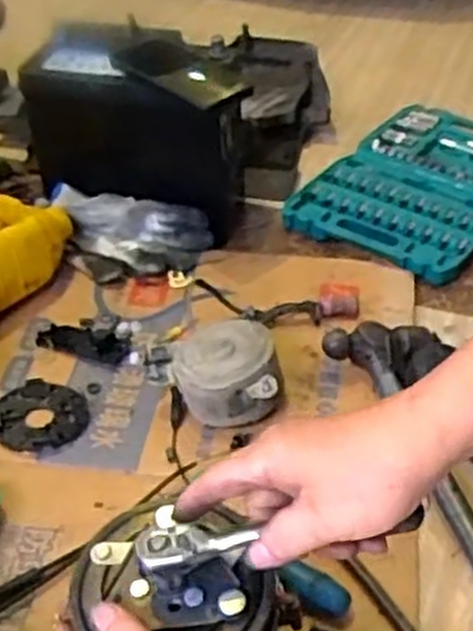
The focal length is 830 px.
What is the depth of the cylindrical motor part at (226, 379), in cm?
82.6
